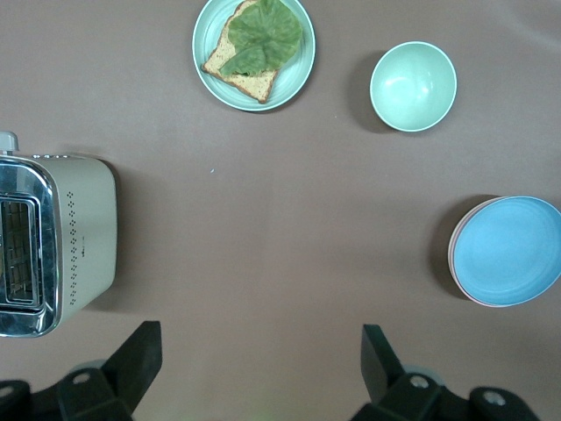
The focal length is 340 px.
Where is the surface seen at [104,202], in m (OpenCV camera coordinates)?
(-0.293, -0.020, 0.554)

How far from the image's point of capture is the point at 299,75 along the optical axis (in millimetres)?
562

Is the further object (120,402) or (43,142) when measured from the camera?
(43,142)

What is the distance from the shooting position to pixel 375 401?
0.116 m

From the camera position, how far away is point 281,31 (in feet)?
1.766

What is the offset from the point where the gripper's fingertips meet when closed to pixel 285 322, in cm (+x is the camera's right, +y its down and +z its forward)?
(1.4, 14.4, 48.4)

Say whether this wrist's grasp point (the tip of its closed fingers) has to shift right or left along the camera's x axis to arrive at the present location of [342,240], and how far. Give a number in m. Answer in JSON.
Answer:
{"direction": "right", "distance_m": 0.118}

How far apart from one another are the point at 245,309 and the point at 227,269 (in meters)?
0.085

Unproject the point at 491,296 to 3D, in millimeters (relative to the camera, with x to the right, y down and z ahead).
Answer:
(377, 148, 610)

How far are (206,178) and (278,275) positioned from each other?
0.221m

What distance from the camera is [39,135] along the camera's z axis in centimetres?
59.5

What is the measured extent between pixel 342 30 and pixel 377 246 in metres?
0.377

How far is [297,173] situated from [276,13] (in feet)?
0.843

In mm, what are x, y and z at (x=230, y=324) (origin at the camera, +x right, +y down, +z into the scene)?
(-100, 210, 650)

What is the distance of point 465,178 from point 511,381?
417 mm

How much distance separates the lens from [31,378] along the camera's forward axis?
672mm

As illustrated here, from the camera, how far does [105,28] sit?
1.855ft

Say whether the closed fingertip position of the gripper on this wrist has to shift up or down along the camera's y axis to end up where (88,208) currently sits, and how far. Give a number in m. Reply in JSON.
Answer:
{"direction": "up", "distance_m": 0.071}

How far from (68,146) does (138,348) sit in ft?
1.961

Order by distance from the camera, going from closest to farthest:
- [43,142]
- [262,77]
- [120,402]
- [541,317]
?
[120,402] → [262,77] → [43,142] → [541,317]

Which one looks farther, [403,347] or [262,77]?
[403,347]

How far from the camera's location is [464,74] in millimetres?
573

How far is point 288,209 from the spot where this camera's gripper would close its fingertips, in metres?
0.454

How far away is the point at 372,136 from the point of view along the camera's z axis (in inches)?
23.26

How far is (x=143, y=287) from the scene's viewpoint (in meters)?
0.639

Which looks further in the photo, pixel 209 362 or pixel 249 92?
pixel 209 362

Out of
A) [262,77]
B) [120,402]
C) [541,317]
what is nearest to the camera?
[120,402]
